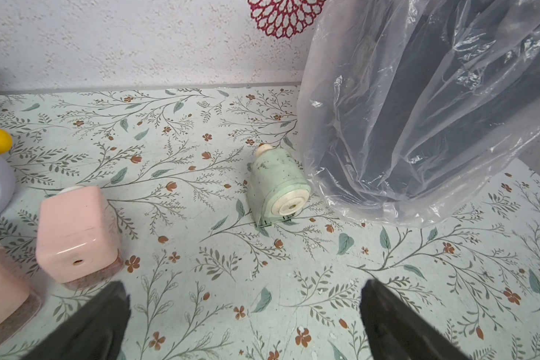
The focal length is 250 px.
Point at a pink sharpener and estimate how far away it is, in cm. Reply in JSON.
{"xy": [79, 255], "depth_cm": 21.6}
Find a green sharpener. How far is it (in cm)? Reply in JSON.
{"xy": [278, 186], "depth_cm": 26.7}
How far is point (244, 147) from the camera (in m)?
0.414
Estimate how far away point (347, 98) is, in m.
0.262
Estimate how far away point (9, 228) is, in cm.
28.7
